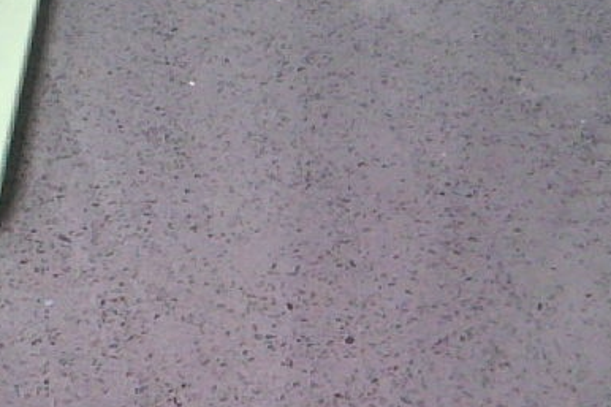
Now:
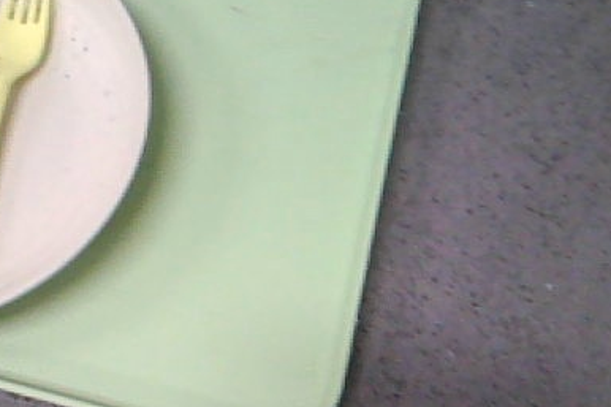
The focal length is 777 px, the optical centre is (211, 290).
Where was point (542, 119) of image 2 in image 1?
[160, 10]
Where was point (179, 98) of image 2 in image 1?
out of view
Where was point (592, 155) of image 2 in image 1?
[202, 23]
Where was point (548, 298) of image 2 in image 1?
[179, 110]
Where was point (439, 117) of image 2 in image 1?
[78, 24]
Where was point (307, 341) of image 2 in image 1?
out of view
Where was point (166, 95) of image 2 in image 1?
out of view
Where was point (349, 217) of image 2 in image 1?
[5, 92]
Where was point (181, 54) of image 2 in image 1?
out of view
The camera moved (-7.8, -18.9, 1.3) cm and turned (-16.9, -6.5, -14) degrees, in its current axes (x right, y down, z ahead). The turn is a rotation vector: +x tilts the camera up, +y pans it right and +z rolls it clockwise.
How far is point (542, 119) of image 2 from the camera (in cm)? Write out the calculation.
In image 1: (160, 10)
Lens distortion: small
With the camera's turn undone = (160, 10) rotated by (16.9, 6.5, 14) degrees = (360, -283)
Shift in y = -283 − 119 = -402 px
Pixels from centre = -283 − 290 = -573 px
Depth = (focal length × move down − pixels from centre × move ahead) ÷ shift = (777 × (-18.9) − (-573) × 1.3) ÷ (-402) = (-14685.3 − (-744.9)) ÷ (-402) = -13940.4 ÷ (-402) = 34.7 cm
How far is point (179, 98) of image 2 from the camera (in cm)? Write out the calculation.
In image 1: out of view, so can't triangulate
Depth ≈ 35.4 cm
